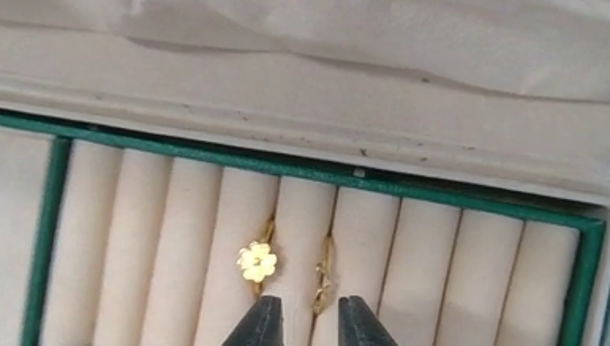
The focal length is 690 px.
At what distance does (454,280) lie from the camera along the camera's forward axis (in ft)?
0.58

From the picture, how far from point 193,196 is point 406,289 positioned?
6.3 cm

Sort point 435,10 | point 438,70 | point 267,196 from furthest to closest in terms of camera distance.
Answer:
point 267,196
point 438,70
point 435,10

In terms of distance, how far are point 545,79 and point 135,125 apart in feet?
0.34

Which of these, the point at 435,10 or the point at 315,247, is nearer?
the point at 435,10

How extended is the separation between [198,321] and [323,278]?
3.8 cm

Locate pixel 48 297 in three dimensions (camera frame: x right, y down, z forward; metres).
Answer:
(-0.074, 0.036, 0.195)

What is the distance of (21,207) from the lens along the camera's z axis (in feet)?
0.70

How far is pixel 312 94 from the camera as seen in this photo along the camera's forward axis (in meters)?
0.18

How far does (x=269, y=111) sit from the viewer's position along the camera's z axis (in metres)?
0.18

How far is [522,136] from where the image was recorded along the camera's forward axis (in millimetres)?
171

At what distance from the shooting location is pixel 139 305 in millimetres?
192

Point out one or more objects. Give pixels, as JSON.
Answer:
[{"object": "gold flower ring", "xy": [258, 263]}]

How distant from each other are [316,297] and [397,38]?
0.07 metres

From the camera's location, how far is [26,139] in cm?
21.3

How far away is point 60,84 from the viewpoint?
7.58 inches

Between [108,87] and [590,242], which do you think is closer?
[590,242]

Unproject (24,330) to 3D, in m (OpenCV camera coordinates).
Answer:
(-0.080, 0.045, 0.193)
